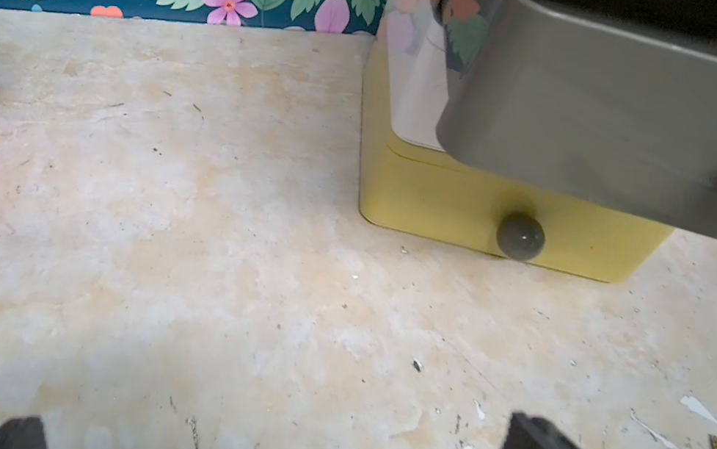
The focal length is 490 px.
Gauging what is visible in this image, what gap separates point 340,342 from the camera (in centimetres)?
29.8

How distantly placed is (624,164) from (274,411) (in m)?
0.19

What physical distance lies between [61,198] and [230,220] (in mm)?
112

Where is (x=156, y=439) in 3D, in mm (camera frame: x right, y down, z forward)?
(-97, 95, 234)

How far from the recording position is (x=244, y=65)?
1.486 ft

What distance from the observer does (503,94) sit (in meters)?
0.17

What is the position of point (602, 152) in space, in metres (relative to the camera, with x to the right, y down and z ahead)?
(0.080, -0.024, 0.178)

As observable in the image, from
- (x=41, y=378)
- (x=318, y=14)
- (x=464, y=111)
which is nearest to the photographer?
(x=464, y=111)

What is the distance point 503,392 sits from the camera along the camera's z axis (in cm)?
31.3

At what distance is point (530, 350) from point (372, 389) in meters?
0.11

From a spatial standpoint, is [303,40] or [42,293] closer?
[42,293]

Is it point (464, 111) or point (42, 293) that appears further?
point (42, 293)

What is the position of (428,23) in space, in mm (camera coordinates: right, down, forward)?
(37, -106, 272)

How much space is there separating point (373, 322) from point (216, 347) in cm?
9.7

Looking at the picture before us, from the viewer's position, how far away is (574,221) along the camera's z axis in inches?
13.58

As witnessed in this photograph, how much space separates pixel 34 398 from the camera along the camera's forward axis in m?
0.23

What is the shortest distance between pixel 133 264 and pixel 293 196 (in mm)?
123

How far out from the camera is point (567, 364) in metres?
0.34

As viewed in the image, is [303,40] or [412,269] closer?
[412,269]

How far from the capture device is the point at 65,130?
335mm

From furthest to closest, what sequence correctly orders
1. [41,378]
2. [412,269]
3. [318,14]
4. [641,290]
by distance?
[318,14]
[641,290]
[412,269]
[41,378]

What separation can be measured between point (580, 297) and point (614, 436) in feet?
0.30

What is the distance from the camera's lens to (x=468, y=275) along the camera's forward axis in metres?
0.36
